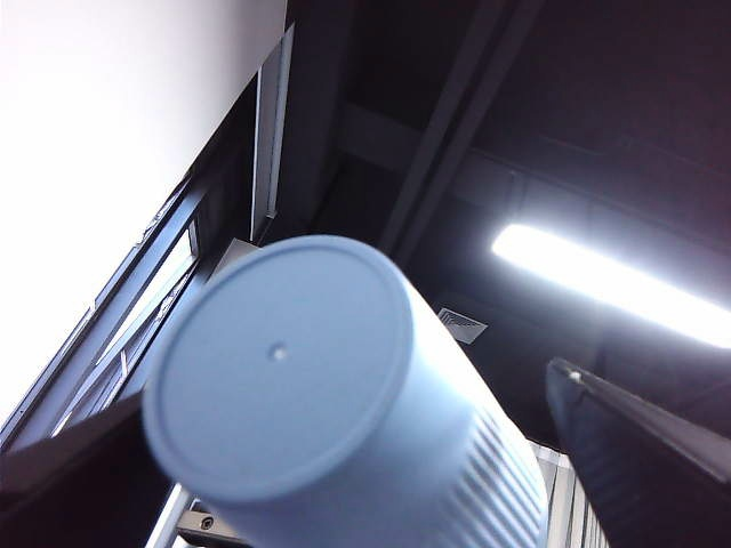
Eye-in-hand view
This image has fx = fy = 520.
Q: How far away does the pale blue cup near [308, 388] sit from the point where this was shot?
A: 84 mm
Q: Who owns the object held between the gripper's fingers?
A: I can't tell who owns it from the photo.
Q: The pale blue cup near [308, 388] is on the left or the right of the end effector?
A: Left
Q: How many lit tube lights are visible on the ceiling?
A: Just one
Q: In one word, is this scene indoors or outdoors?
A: Indoors
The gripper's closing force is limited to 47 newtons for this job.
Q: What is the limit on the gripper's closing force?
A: The closing force is limited to 47 newtons.
